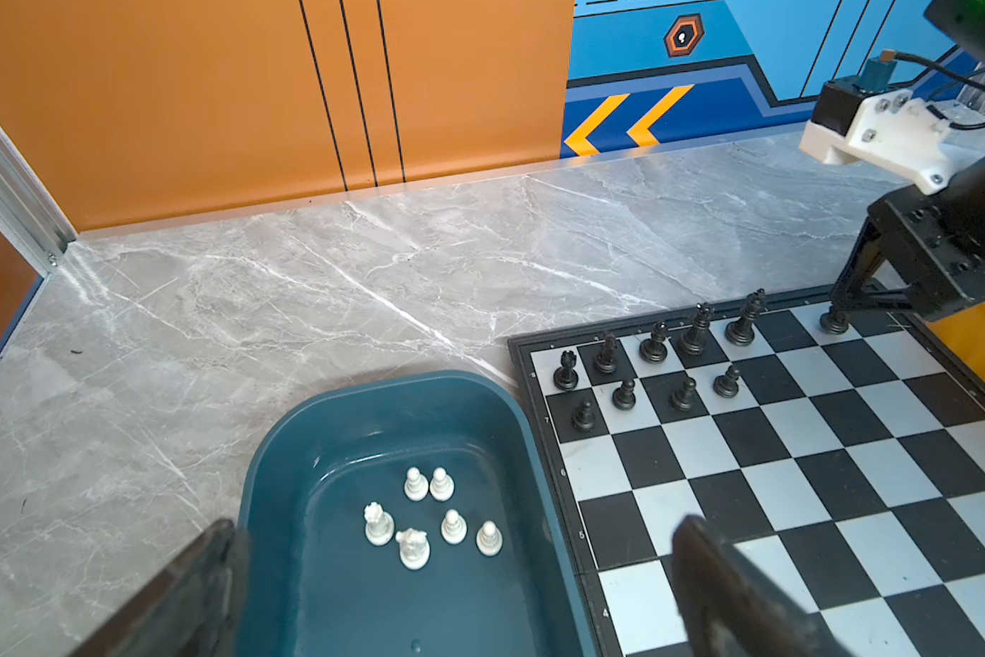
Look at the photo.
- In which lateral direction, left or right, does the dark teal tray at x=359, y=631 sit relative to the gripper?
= left
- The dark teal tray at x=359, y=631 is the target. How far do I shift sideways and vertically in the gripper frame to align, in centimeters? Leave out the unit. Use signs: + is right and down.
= -5.4, 20.3
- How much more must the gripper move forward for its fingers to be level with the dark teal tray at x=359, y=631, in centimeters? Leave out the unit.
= 9.6
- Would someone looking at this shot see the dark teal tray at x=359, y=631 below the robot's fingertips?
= yes
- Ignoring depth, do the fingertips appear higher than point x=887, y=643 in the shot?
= yes
